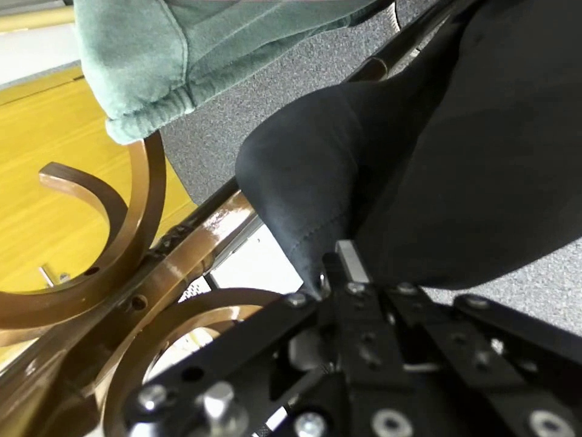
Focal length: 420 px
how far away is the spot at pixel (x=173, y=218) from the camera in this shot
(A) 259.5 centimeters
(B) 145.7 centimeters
(A) 259.5 centimeters
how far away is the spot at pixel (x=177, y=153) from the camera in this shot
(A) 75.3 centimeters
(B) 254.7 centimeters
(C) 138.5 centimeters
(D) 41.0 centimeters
(B) 254.7 centimeters
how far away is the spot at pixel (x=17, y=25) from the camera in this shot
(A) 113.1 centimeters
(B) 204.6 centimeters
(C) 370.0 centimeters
(B) 204.6 centimeters
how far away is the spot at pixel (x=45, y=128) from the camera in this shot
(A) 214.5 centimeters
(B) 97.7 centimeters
(A) 214.5 centimeters
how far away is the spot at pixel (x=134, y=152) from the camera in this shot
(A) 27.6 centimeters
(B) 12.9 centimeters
(A) 27.6 centimeters
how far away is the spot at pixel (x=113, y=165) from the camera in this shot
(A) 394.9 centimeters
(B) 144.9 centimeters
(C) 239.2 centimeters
(C) 239.2 centimeters
